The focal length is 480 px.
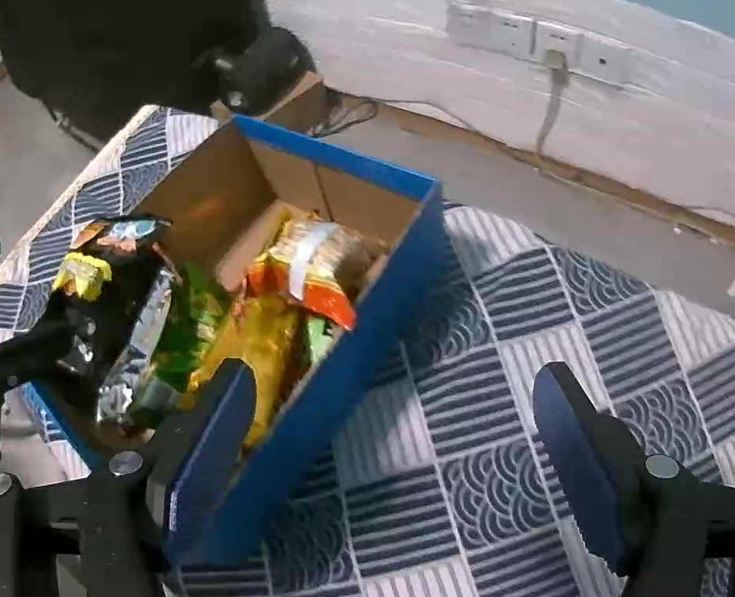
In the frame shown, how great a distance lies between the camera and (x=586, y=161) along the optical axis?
34.34 inches

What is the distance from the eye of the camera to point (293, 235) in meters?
0.293

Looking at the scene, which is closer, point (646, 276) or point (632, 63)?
point (632, 63)

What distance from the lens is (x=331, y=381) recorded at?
306 mm

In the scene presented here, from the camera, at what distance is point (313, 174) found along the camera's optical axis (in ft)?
1.403

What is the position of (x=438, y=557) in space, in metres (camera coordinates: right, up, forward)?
(0.048, -0.185, 0.303)

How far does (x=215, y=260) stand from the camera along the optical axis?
479 mm

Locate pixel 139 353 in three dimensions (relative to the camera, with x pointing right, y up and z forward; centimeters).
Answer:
(-17.1, -4.4, 33.2)

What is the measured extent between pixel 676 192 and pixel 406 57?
63.0 cm

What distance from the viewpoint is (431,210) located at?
335mm

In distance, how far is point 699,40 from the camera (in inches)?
20.73

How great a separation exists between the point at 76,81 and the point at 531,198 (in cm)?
97.7

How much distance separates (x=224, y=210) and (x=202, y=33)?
0.717m

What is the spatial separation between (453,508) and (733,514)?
278mm

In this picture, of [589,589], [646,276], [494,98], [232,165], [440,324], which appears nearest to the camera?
[589,589]

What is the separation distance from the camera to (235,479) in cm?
24.8

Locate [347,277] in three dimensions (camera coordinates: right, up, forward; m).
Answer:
(-0.012, 0.013, 0.288)

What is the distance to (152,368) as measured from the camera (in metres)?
0.332

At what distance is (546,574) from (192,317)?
325mm

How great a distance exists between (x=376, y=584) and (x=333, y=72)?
3.599ft

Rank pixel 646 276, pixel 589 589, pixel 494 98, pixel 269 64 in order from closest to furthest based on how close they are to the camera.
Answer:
1. pixel 589 589
2. pixel 646 276
3. pixel 494 98
4. pixel 269 64

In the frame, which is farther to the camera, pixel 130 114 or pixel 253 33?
pixel 253 33

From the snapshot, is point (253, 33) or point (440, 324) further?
point (253, 33)
